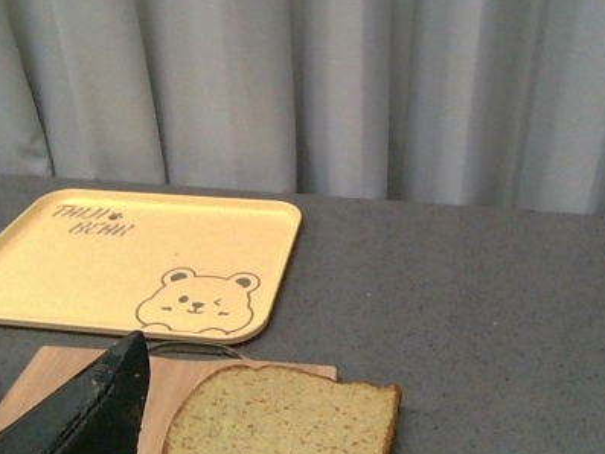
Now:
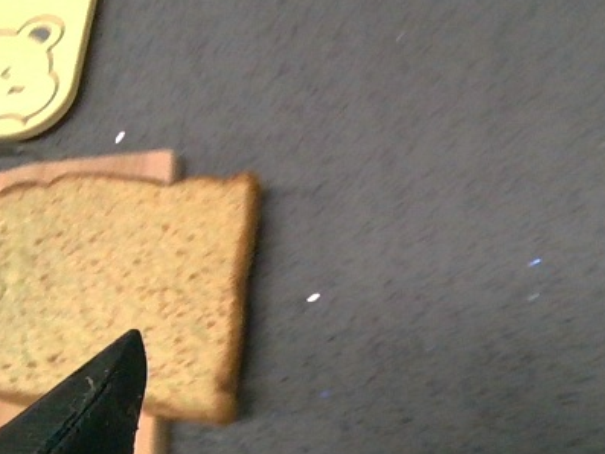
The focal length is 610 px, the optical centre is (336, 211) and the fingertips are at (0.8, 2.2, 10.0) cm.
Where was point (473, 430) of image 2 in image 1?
out of view
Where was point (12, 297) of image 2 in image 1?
[227, 435]
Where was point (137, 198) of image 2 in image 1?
[318, 388]
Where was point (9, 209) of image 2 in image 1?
[229, 380]
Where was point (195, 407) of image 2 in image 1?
out of view
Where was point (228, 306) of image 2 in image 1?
out of view
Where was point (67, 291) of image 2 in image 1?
[266, 437]
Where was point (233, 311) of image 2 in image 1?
out of view
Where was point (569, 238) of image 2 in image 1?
out of view
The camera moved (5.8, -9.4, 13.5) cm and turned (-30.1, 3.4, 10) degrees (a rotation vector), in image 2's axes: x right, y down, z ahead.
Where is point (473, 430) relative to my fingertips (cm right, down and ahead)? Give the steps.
Match in image 1: out of view, so can't triangulate
Depth ≈ 25.7 cm
Right of the camera = (x − centre x) × depth ÷ focal length = (473 − 336) × 25.7 ÷ 610 = 5.8 cm
Down from the camera = (y − centre y) × depth ÷ focal length = (430 − 211) × 25.7 ÷ 610 = 9.2 cm
Offset = (right, down, depth) − fingertips = (5.8, 9.2, 25.7) − (0.8, 2.2, 10.0) = (5.0, 7.0, 15.7) cm
Between the fingers? no
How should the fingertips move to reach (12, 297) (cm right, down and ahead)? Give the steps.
Match in image 1: (227, 435)
Lens distortion: small
Without the rotation = (227, 435) rotated by (30.1, -3.4, -10) degrees = (207, 124)
Shift in x = 207 − 12 = 195 px
Pixels from centre = 207 − 336 = -129 px
Depth = (focal length × move right − pixels from centre × move ahead) ÷ shift = (610 × 5.8 − (-129) × 13.5) ÷ 195 = (3538 − (-1741.5)) ÷ 195 = 5279.5 ÷ 195 = 27.1 cm
Right of the camera = (x − centre x) × depth ÷ focal length = (12 − 336) × 27.1 ÷ 610 = -14.4 cm
Down from the camera = (y − centre y) × depth ÷ focal length = (297 − 211) × 27.1 ÷ 610 = 3.8 cm
Offset = (right, down, depth) − fingertips = (-14.4, 3.8, 27.1) − (0.8, 2.2, 10.0) = (-15.2, 1.6, 17.1) cm
Between the fingers? no
